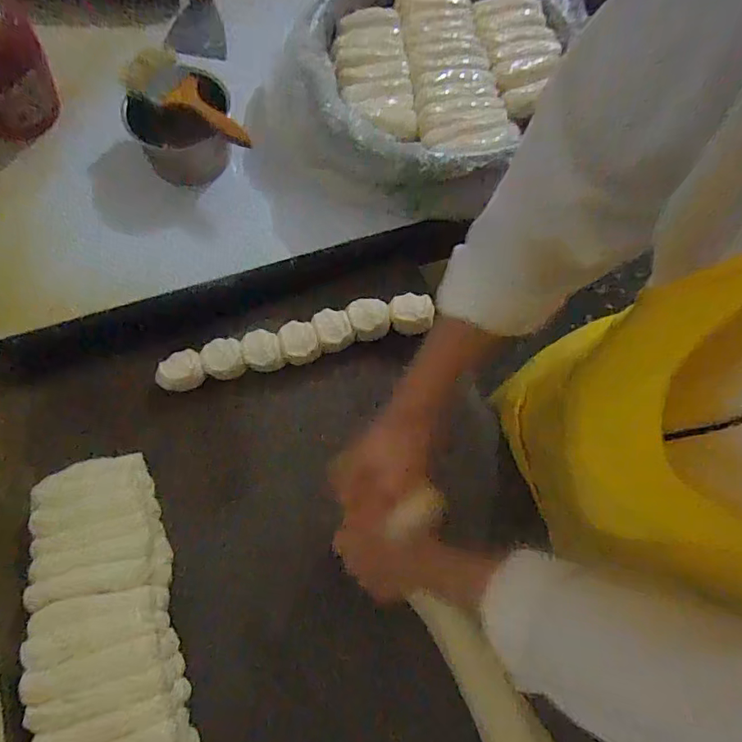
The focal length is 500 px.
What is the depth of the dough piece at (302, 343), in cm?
63.6
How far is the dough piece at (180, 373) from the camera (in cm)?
64.0
